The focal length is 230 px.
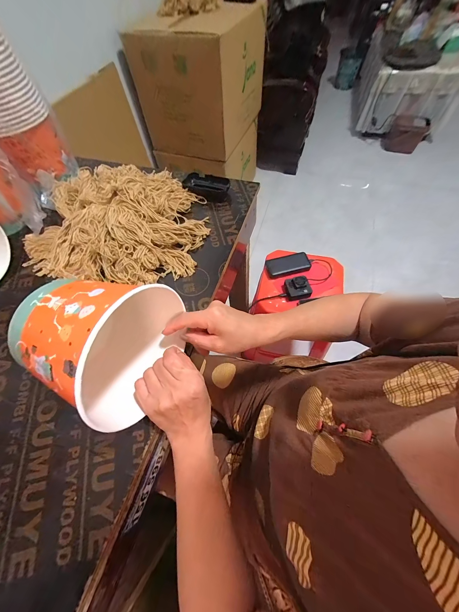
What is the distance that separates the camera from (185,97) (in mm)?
890

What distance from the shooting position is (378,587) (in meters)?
0.141

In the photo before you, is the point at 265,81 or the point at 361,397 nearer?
the point at 361,397

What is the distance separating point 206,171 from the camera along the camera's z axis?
1.258 metres

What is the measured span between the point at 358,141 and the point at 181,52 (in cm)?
206.0

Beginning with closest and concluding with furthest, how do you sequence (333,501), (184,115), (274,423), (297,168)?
(333,501), (274,423), (184,115), (297,168)

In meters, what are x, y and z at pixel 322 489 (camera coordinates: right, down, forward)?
(0.087, 0.171, 0.210)

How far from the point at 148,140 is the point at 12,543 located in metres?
1.487

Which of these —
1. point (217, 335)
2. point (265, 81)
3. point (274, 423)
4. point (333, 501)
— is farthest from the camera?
point (265, 81)

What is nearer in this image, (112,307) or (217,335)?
(112,307)

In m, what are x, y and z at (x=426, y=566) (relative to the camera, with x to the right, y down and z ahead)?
(0.116, 0.154, 0.133)

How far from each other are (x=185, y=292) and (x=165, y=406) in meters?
0.199

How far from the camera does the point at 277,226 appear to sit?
1.577 metres

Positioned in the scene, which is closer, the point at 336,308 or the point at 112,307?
the point at 112,307

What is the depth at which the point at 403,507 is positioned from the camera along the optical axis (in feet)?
0.517

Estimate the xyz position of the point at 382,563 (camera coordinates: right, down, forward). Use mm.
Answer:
(100, 168, 147)

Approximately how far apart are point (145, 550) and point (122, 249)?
2.443ft

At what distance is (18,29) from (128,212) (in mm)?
1644

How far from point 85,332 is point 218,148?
1.207 m

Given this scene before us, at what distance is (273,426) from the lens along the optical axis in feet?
1.136

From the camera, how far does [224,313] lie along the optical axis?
0.293m

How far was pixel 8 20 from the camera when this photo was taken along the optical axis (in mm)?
1110

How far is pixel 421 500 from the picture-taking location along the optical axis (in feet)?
0.503
